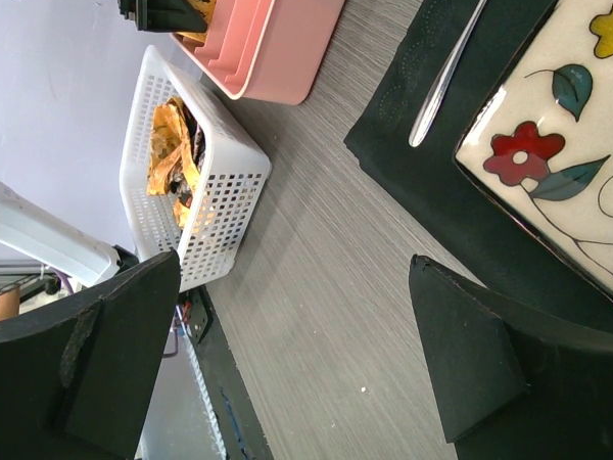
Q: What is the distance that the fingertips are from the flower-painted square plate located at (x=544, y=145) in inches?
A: 7.0 in
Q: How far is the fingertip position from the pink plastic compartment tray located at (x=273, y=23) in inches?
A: 11.5 in
